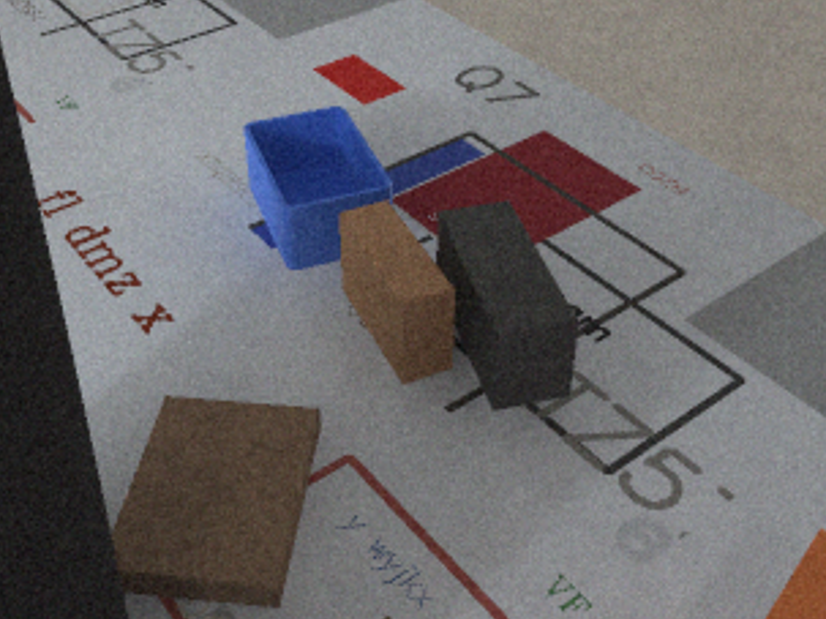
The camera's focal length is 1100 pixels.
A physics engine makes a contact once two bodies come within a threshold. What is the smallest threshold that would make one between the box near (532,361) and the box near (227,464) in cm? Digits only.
5.6
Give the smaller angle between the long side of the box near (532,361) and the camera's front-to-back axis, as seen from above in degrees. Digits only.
15
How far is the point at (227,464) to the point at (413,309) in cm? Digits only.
7.6
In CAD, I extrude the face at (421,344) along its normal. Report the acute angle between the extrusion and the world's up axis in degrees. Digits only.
90
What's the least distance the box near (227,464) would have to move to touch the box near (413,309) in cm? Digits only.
3.3
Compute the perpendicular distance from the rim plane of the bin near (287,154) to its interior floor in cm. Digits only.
2.8
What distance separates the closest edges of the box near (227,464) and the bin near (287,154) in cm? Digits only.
7.9
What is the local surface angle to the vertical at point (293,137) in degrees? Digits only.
0
